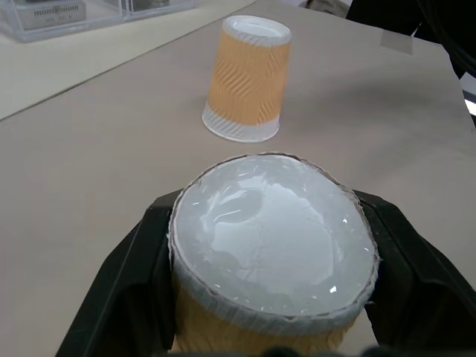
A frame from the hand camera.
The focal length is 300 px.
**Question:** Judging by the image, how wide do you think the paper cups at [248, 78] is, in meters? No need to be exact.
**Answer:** roughly 0.06 m

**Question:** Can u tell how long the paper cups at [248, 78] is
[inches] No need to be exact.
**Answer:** around 4 in

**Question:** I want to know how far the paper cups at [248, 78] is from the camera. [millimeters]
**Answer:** Approximately 220 mm.

